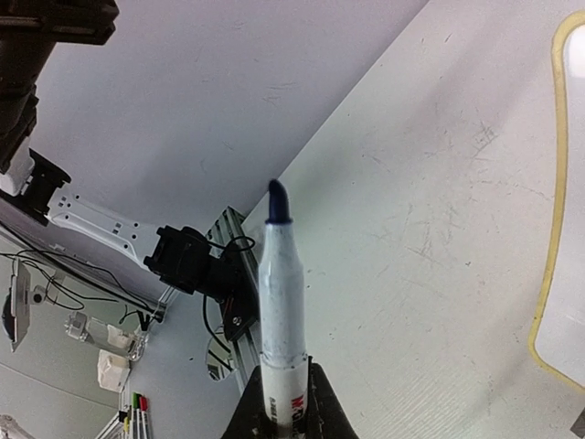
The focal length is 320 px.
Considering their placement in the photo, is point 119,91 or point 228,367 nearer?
point 228,367

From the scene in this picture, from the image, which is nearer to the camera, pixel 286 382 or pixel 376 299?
pixel 286 382

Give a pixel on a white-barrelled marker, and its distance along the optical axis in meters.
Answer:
(279, 302), 0.061 meters

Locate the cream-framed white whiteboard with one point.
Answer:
[574,201]

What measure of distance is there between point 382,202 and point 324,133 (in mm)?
252

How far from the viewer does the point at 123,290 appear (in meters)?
0.661

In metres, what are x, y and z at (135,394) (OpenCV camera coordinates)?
(-0.348, 0.398, 0.601)

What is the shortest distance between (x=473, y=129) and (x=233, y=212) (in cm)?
48.7

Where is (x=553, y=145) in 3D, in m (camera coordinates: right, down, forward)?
(0.266, -0.077, 0.229)

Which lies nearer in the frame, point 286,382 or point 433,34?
point 286,382

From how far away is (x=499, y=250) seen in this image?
0.239 m

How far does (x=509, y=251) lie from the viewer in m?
0.230

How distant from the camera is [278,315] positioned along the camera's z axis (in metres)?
0.062

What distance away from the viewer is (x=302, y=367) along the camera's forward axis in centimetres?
6.5

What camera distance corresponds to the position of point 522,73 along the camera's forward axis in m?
0.289

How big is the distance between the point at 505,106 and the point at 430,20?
346 mm

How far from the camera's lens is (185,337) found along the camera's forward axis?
0.579 metres

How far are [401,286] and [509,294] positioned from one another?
11.4 cm

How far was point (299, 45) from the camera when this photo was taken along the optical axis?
1.791ft
